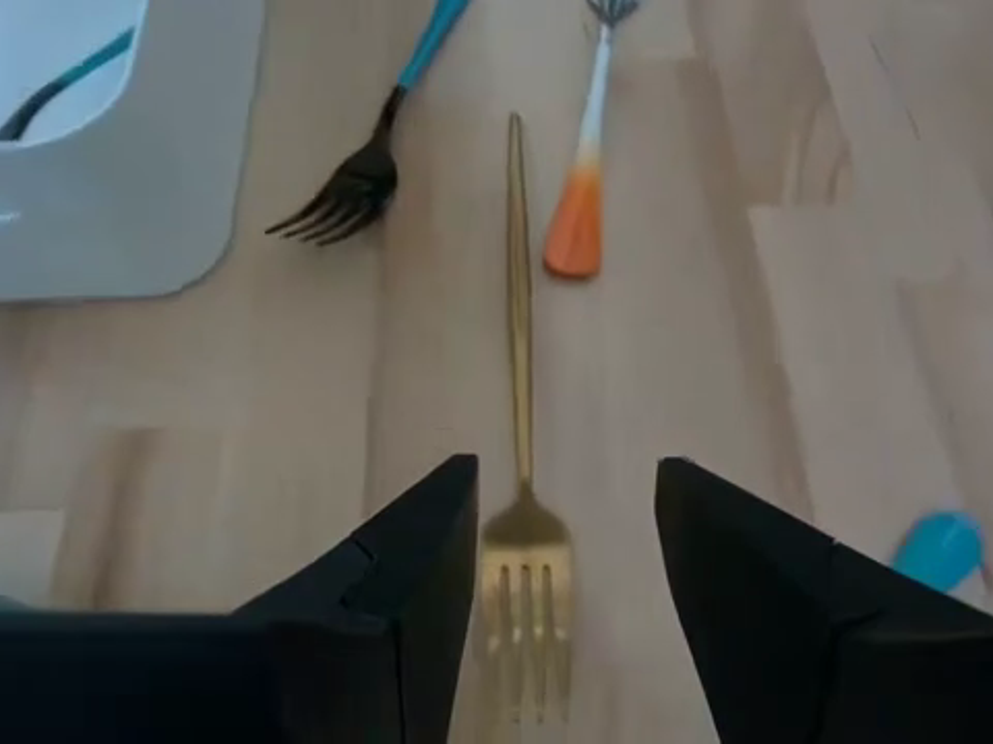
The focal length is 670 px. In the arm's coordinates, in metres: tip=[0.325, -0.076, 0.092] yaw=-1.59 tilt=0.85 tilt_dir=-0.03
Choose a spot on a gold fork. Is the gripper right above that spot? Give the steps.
Gold fork: pixel (524, 538)
Spot straight below the gripper: (553, 605)
Offset right in the picture ≈ -0.008 m
Offset up in the picture ≈ 0.020 m
Picture right, in the arm's axes = (cos(yaw), sin(yaw)) = (cos(-1.59), sin(-1.59)) = (-0.019, -1.000)
Picture up, in the arm's axes = (-sin(yaw), cos(yaw)) = (1.000, -0.019)
Move = offset right × picture right + offset up × picture up = -0.008 × (-0.019, -1.000) + 0.020 × (1.000, -0.019) = (0.020, 0.008) m
New position = tip + move = (0.325, -0.076) + (0.020, 0.008) = (0.345, -0.068) m
Length of the move = √(0.020² + 0.008²) = 0.022 m
Lined up (within 0.02 m)? 0.022 ≥ 0.02, so no
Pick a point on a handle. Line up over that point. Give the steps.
Handle: pixel (520, 255)
Spot straight below the gripper: (553, 605)
Offset right in the picture ≈ -0.009 m
Offset up in the picture ≈ 0.120 m
Picture right, in the arm's axes = (cos(yaw), sin(yaw)) = (cos(-1.59), sin(-1.59)) = (-0.019, -1.000)
Picture up, in the arm's axes = (-sin(yaw), cos(yaw)) = (1.000, -0.019)
Move = offset right × picture right + offset up × picture up = -0.009 × (-0.019, -1.000) + 0.120 × (1.000, -0.019) = (0.120, 0.007) m
New position = tip + move = (0.325, -0.076) + (0.120, 0.007) = (0.445, -0.069) m
Length of the move = √(0.120² + 0.007²) = 0.120 m
Lined up to begin with (within 0.02 m)? 0.120 ≥ 0.02, so no
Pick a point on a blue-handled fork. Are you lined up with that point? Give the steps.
Blue-handled fork: pixel (350, 203)
Spot straight below the gripper: (553, 605)
Offset right in the picture ≈ -0.073 m
Offset up in the picture ≈ 0.143 m
Picture right, in the arm's axes = (cos(yaw), sin(yaw)) = (cos(-1.59), sin(-1.59)) = (-0.019, -1.000)
Picture up, in the arm's axes = (-sin(yaw), cos(yaw)) = (1.000, -0.019)
Move = offset right × picture right + offset up × picture up = -0.073 × (-0.019, -1.000) + 0.143 × (1.000, -0.019) = (0.144, 0.070) m
New position = tip + move = (0.325, -0.076) + (0.144, 0.070) = (0.469, -0.006) m
Length of the move = √(0.144² + 0.070²) = 0.160 m
Lined up (within 0.02 m)? 0.160 ≥ 0.02, so no
